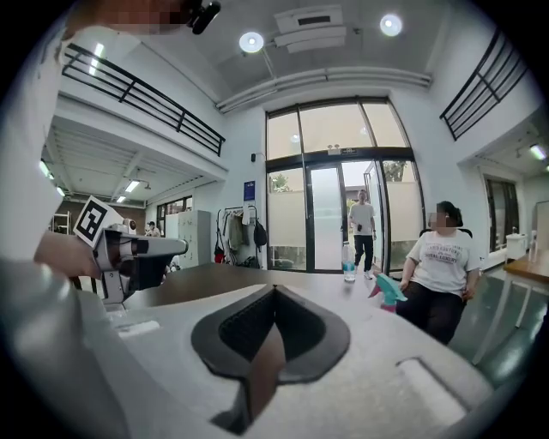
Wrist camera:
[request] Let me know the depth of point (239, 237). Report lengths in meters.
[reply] around 2.48 m
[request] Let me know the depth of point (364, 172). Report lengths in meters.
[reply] around 2.43 m
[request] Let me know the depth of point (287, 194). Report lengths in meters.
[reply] around 2.88 m
